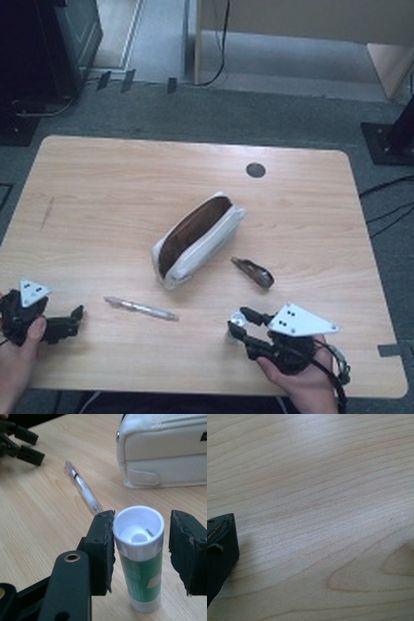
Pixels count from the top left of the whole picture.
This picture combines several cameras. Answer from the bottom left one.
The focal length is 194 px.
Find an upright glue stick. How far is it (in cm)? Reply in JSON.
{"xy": [139, 558], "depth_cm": 8.6}
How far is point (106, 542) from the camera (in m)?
0.073
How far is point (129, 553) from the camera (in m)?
0.086
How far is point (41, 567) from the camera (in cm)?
19.5
